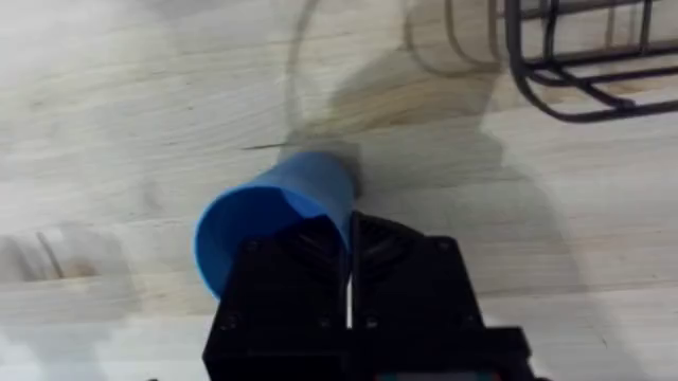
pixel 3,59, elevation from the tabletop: 0 centimeters
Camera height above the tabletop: 26 centimeters
